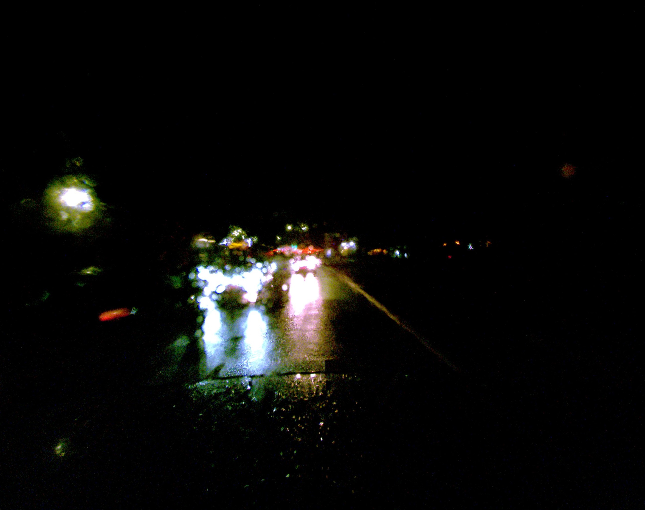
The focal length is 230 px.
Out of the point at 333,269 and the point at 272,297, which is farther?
the point at 333,269

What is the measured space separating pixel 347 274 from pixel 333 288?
17.2 feet

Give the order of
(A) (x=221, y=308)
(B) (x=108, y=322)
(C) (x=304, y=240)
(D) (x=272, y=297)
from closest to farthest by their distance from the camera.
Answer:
(B) (x=108, y=322) → (A) (x=221, y=308) → (D) (x=272, y=297) → (C) (x=304, y=240)

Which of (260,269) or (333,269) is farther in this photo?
(333,269)

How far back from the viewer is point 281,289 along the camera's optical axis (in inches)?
450

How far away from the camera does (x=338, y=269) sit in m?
21.8

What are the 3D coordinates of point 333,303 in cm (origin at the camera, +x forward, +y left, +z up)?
(781, -33, -159)

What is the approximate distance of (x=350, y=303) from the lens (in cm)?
777

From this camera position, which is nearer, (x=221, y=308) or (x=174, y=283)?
(x=174, y=283)

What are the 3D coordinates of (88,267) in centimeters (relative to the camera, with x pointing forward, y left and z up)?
(1151, 1197, -49)

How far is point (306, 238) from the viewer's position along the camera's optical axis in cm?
7112

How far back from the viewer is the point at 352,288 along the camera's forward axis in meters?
10.9

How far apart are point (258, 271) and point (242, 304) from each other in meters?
1.62

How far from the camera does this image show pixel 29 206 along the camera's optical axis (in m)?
9.25

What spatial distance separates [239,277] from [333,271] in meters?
12.3

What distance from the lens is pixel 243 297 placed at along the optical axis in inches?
322

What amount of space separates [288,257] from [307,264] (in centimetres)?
5802

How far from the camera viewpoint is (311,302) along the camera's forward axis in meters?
7.98

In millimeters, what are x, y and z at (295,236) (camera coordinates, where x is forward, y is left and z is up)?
(77948, 9895, 7296)

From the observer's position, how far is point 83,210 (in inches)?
448

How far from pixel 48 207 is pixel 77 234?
5.15ft

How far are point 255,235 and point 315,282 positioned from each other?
6472cm

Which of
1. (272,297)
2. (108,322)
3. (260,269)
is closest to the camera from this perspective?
(108,322)
